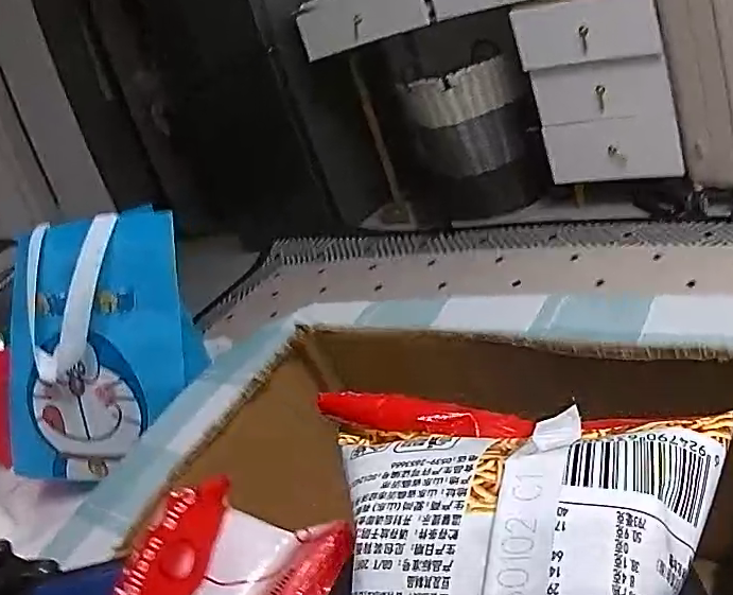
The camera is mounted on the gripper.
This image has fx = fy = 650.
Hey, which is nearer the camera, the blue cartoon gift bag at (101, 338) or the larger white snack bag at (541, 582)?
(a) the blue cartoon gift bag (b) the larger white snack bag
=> b
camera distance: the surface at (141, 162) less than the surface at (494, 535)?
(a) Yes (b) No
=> b
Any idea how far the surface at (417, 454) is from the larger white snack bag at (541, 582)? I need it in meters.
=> 0.03 m
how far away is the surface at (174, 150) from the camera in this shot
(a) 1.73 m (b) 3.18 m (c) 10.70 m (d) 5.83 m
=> b
